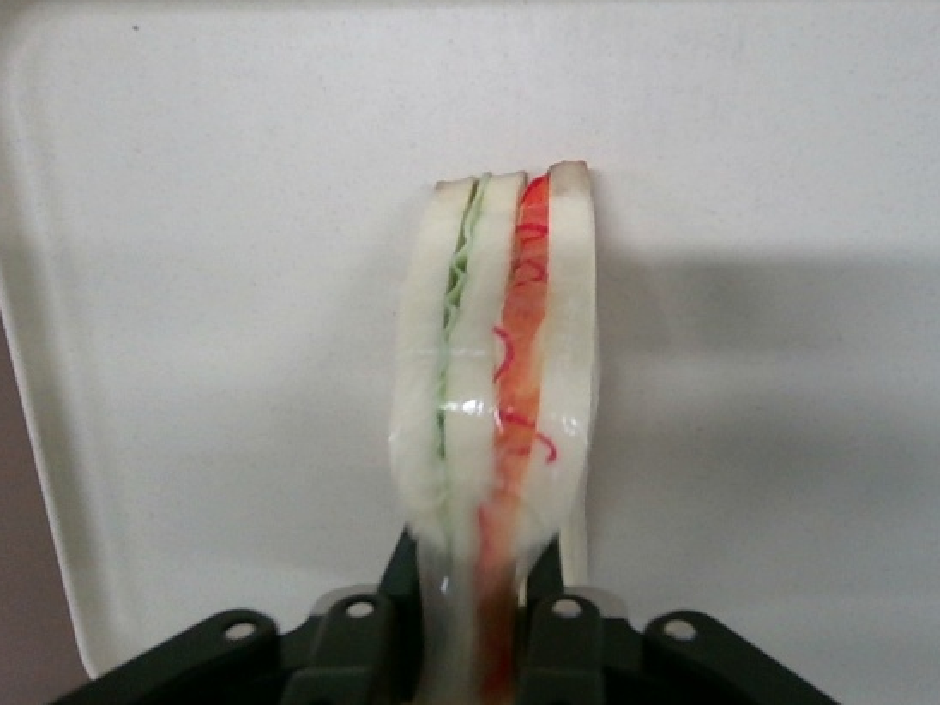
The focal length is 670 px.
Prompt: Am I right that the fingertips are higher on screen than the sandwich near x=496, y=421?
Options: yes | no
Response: no

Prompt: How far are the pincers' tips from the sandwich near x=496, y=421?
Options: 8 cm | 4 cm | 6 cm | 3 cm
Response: 4 cm

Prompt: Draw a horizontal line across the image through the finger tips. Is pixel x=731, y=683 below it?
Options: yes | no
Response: yes

